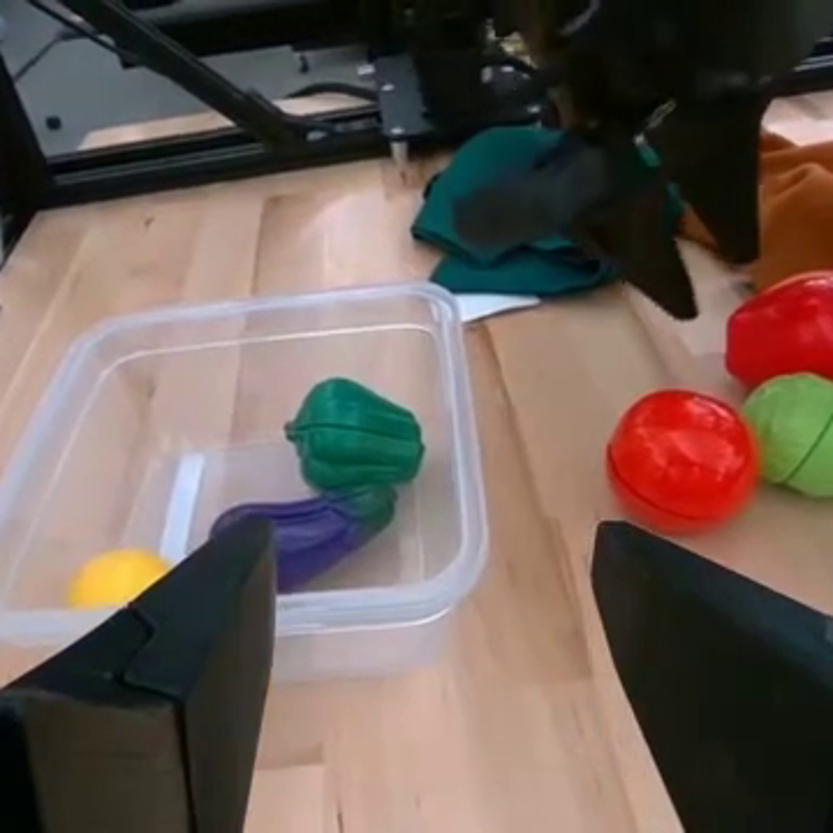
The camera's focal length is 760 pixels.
To get closer to the yellow lemon at (x=116, y=577), which way should the gripper slide sideways in the camera's view, left or right? left
With x increasing toward the image's left edge, which of the light green round fruit at (x=820, y=419) or the dark green pepper at (x=352, y=431) has the smaller x? the light green round fruit
Suppose I rotate this shot 90° counterclockwise to make it portrait. Will the light green round fruit at (x=820, y=419) sit higher or lower in the frame than the red ball at (x=681, y=447)? higher
Would shifting the yellow lemon at (x=116, y=577) to the left, in the camera's view, reduce its clearance from the red ball at (x=681, y=447)? no
